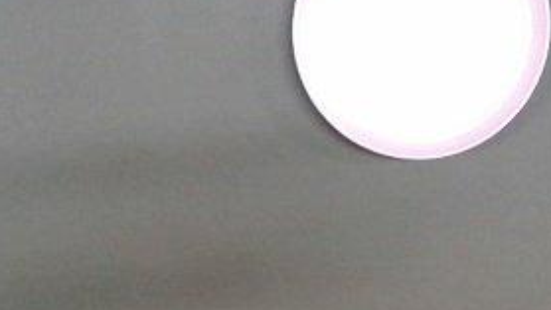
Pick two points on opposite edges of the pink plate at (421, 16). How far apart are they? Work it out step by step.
Real span ≈ 19.4 cm
Edge pixels: (293, 28), (548, 28)
Span in pixels = 548 - 293 = 255 px
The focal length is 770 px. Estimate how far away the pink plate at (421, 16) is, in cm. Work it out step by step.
Depth = focal length * real span / span in pixels = 770 * 19.4 / 255 = 58.6 cm
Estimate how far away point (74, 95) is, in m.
0.618
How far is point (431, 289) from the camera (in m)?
0.648
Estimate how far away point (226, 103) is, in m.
0.617
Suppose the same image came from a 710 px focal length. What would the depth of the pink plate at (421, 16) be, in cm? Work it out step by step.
Depth = focal length * real span / span in pixels = 710 * 19.4 / 255 = 54.0 cm
